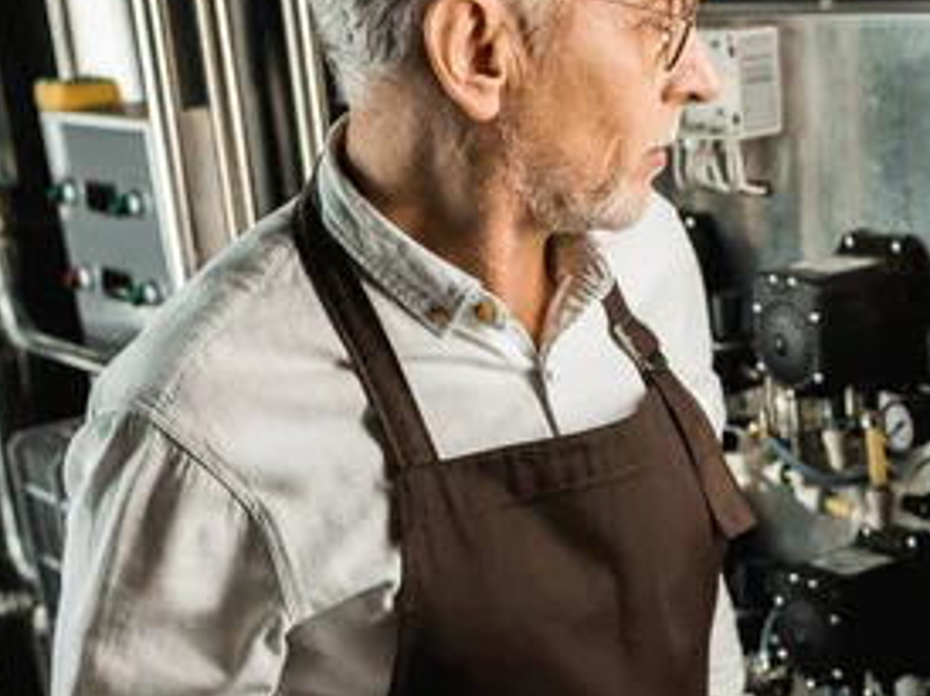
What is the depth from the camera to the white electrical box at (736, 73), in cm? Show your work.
Edges: (741, 26), (740, 143)
True size across the line of sight ≈ 13.3 cm
Apparent size = √((741 - 740)² + (143 - 26)²) = 117 px
Focal length ≈ 1930 px
Distance = focal length · true size / apparent size = 1930 · 13.3 / 117 = 219.4 cm
